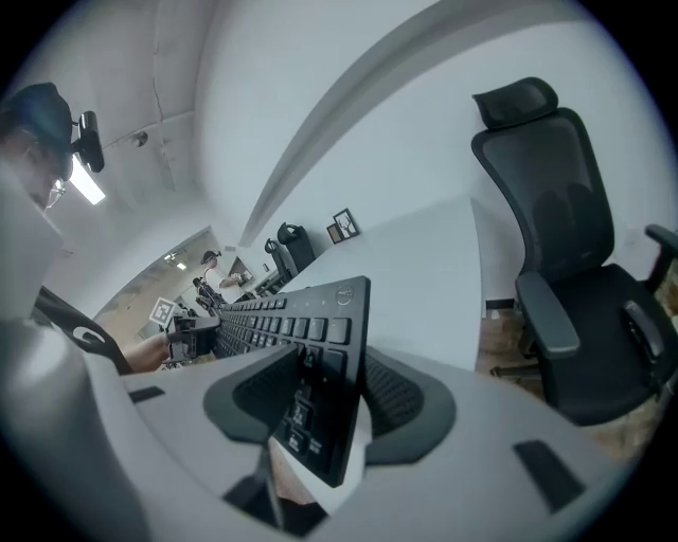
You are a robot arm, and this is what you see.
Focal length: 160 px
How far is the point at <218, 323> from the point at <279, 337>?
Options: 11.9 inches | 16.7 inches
11.9 inches
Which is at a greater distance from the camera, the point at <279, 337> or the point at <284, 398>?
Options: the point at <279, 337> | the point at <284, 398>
the point at <279, 337>
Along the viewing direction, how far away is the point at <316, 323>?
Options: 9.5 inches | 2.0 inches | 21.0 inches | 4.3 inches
4.3 inches
